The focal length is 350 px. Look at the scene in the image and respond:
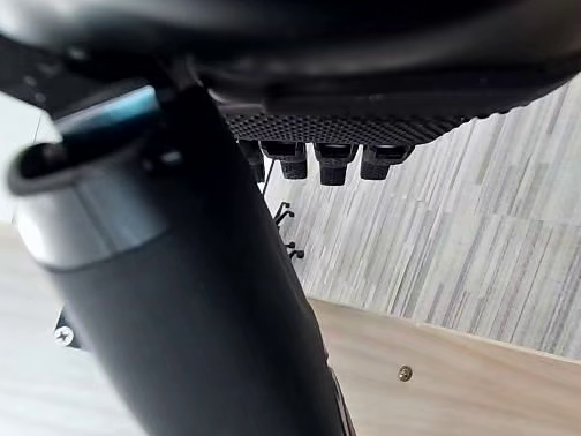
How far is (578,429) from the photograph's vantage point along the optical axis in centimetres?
17.8

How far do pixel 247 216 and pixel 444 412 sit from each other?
0.648 ft

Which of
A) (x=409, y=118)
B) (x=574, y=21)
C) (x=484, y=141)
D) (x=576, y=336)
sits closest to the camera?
(x=574, y=21)

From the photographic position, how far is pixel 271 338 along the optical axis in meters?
0.064

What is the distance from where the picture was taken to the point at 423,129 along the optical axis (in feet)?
0.266

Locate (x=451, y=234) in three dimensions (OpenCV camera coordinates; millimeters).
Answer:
(559, 58, 1170)

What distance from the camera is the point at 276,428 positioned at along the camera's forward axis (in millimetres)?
66

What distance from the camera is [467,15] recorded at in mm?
49

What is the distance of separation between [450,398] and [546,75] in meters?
0.194

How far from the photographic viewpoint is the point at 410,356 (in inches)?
8.15

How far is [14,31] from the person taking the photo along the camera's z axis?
0.054m

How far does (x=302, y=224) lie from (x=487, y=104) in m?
1.623

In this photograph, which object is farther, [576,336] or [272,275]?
[576,336]

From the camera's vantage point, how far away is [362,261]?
1680 mm

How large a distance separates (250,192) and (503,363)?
20.3 centimetres

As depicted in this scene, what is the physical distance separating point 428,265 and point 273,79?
1.306 metres

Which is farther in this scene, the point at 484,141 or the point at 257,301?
the point at 484,141

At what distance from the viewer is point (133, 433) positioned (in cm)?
25.6

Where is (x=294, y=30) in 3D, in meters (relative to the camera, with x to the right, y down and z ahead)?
(0.001, -0.028, 0.052)

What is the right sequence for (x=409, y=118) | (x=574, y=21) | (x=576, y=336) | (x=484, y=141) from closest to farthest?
(x=574, y=21) < (x=409, y=118) < (x=576, y=336) < (x=484, y=141)

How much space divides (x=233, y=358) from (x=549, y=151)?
1.081 meters

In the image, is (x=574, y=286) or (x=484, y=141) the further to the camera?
(x=484, y=141)

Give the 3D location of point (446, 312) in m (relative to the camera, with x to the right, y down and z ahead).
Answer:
(0.505, 0.304, 1.095)
